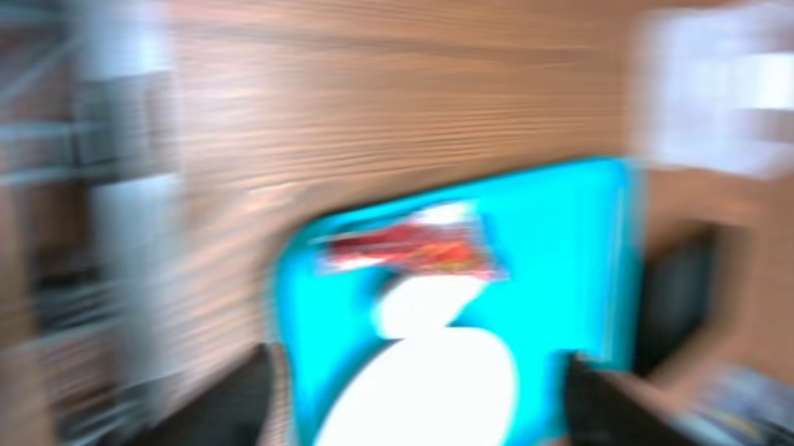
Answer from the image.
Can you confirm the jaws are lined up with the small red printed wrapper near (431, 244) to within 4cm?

no

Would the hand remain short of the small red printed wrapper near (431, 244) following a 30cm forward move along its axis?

no

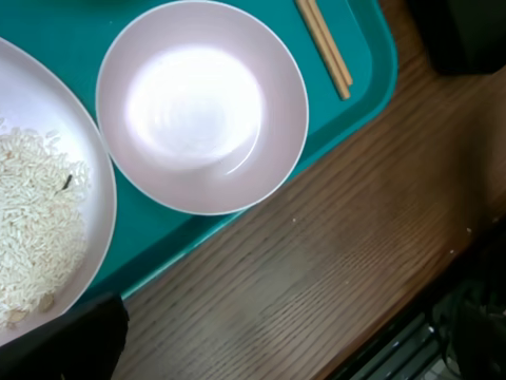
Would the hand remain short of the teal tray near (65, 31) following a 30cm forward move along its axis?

no

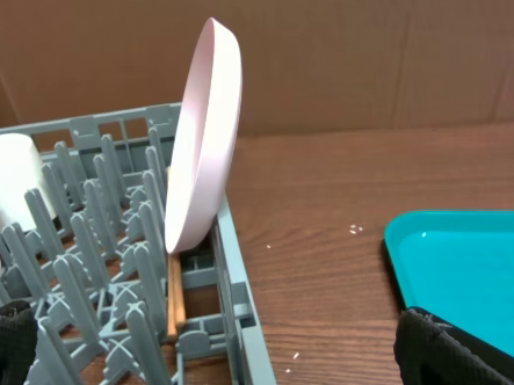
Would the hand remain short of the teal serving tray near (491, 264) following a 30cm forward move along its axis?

no

